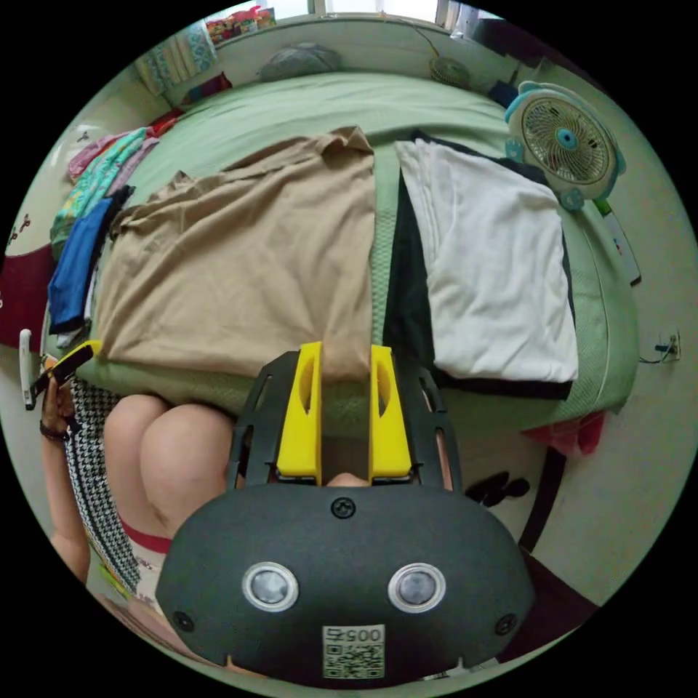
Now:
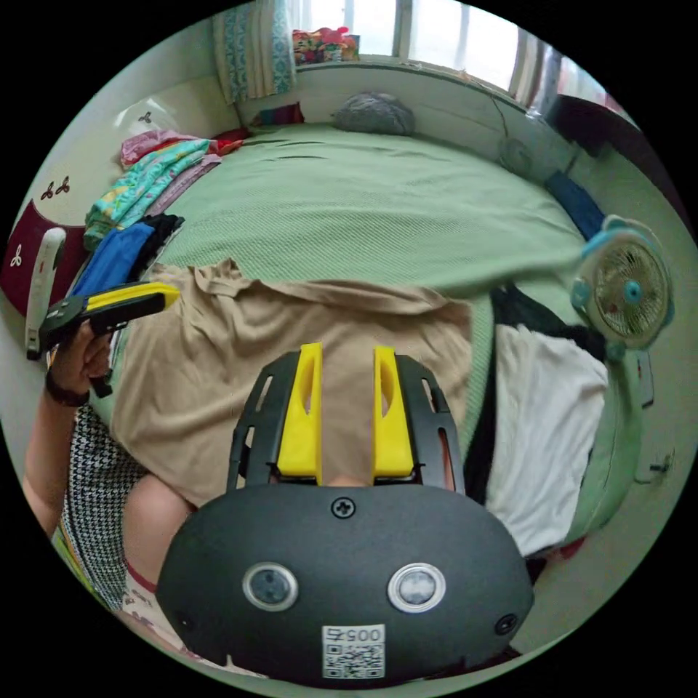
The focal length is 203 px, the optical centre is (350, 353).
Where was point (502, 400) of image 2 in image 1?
[413, 188]
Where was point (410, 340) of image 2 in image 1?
[320, 174]
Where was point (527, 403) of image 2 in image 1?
[442, 186]
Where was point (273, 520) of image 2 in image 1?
on the gripper
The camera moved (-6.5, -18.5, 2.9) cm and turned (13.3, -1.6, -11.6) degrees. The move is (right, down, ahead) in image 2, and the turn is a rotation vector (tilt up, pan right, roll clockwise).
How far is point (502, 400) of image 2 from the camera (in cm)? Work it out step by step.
Same point in image 1: (413, 188)
Lens distortion: too large to triangulate
Depth by eye ≈ 19.8 cm
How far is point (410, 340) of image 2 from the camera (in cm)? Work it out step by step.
Same point in image 1: (320, 174)
Lens distortion: too large to triangulate
Depth by eye ≈ 24.9 cm
